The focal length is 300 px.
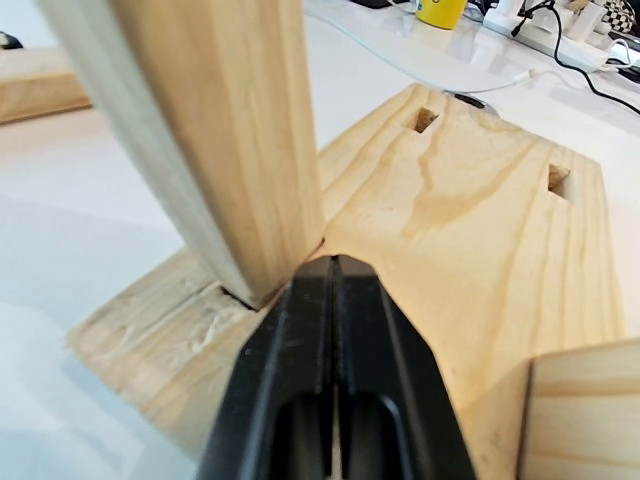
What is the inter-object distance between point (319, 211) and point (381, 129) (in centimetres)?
8.4

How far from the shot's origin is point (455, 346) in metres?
0.093

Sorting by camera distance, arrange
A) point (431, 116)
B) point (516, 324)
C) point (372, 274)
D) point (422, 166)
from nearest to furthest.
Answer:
1. point (372, 274)
2. point (516, 324)
3. point (422, 166)
4. point (431, 116)

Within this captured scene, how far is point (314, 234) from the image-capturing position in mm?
101

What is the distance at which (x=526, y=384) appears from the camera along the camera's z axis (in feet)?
0.295

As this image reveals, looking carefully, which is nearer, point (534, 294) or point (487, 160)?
point (534, 294)

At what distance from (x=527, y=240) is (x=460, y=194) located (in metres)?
0.033

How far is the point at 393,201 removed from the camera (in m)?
0.126

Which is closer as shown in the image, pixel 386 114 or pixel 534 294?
pixel 534 294

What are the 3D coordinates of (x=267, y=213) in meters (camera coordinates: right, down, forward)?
(-0.014, -0.010, 0.076)

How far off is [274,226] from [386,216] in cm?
5.5

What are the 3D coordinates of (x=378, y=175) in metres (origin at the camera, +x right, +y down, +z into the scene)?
(0.024, -0.035, 0.134)

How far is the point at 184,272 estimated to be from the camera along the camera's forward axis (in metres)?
0.092

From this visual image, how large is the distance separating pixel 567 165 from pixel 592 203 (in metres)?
0.030

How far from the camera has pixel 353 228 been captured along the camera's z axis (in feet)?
0.373

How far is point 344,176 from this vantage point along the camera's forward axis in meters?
0.131

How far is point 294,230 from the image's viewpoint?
9.0 cm

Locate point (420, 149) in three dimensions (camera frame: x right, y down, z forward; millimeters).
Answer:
(48, -53, 152)

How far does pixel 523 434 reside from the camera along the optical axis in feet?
0.272

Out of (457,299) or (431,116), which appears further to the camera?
(431,116)

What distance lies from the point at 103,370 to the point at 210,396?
0.094 feet

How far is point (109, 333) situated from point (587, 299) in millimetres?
160

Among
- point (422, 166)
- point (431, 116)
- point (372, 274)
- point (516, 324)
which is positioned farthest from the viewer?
point (431, 116)
